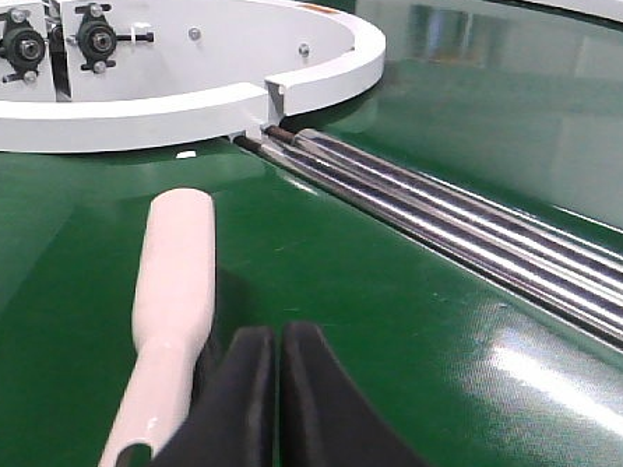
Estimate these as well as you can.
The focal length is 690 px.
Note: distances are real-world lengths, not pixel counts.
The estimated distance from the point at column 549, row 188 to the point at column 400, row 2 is 0.851 m.
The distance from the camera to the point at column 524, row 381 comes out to 0.366 m.
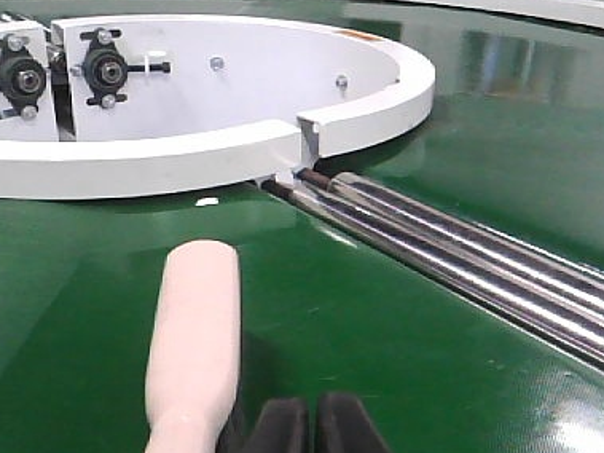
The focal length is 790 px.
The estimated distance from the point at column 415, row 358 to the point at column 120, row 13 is 1.162 m.
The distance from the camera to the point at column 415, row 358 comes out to 0.424 m.
